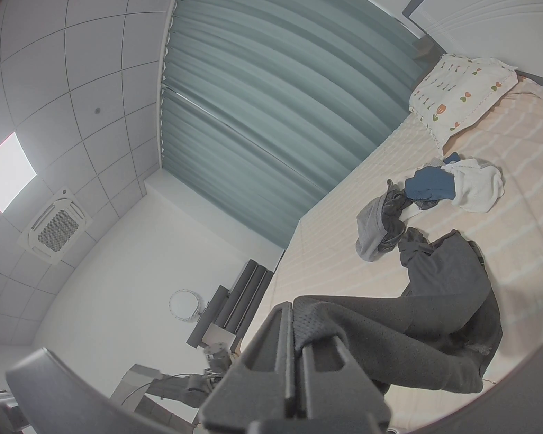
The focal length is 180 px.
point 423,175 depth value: 41.7 cm.
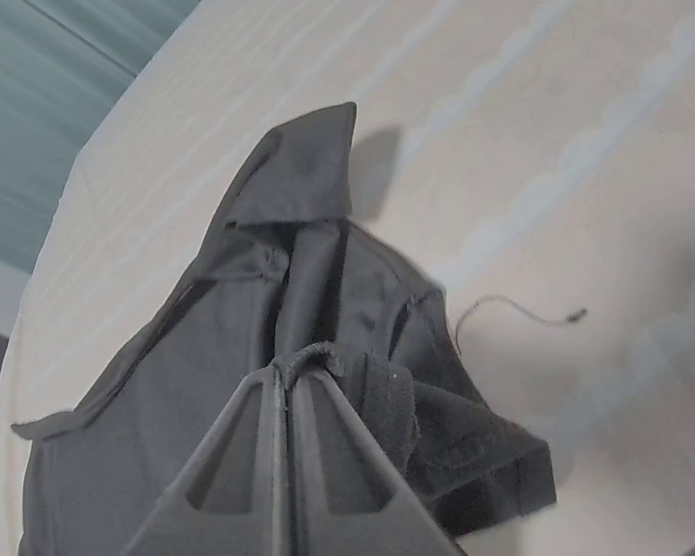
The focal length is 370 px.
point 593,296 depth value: 13.2 cm.
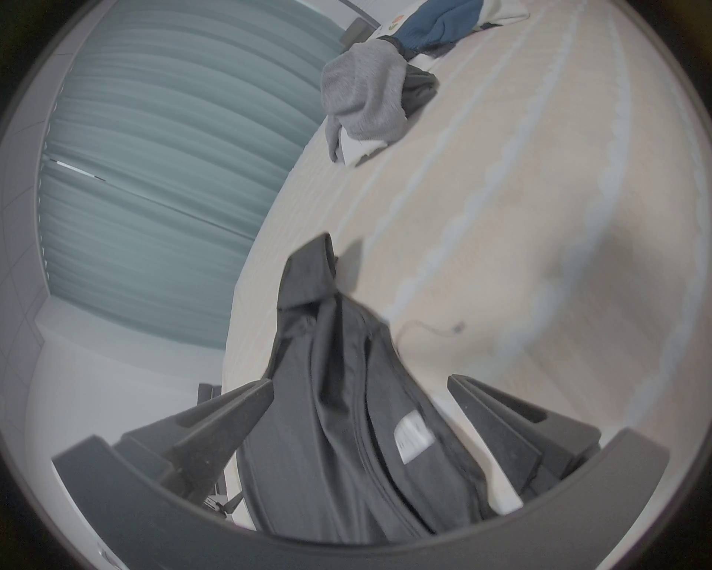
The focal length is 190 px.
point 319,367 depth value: 16.1 cm.
